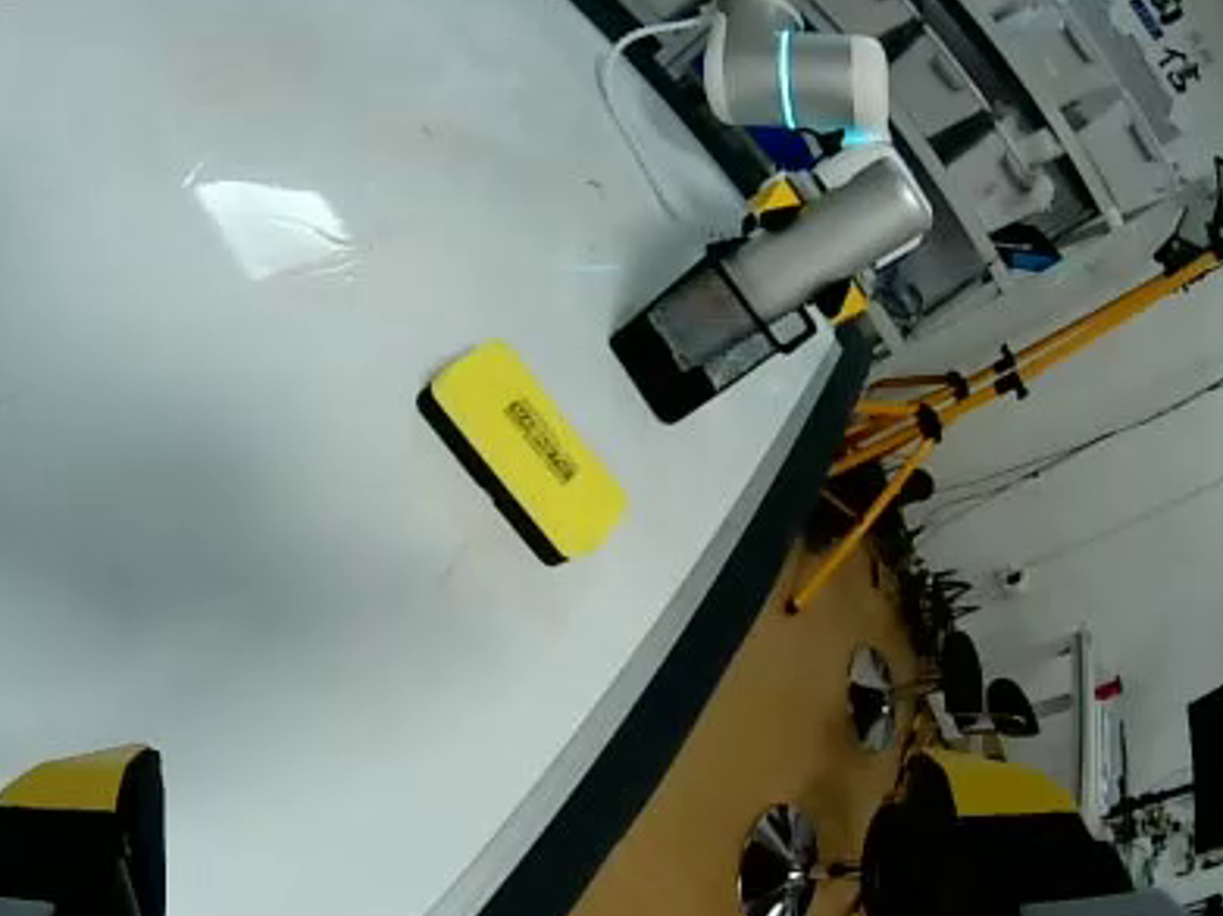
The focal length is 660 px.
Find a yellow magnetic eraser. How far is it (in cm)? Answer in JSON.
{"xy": [489, 407], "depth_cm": 30.9}
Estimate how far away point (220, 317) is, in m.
0.26
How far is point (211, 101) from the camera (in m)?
0.30
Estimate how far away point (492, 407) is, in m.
0.31
